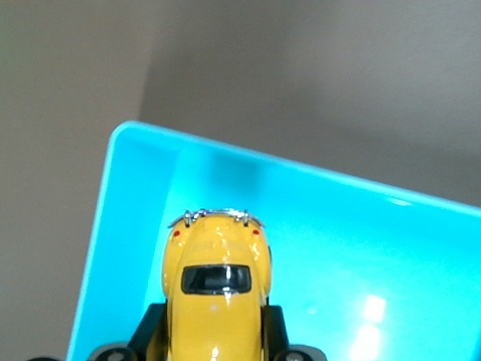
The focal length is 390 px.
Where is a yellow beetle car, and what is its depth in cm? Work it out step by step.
Position in the image: (216, 265)
Endpoints: (167, 317), (261, 317)
Size in pixels = 261 - 167 = 94 px
Actual size ~ 3.5 cm
Distance = focal length * actual size / size in pixels = 390 * 3.5 / 94 = 14.5 cm
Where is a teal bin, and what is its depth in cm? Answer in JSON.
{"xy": [432, 288], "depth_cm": 32.0}
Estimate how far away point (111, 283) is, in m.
0.296
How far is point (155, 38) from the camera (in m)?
0.351
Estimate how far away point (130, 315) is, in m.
0.342
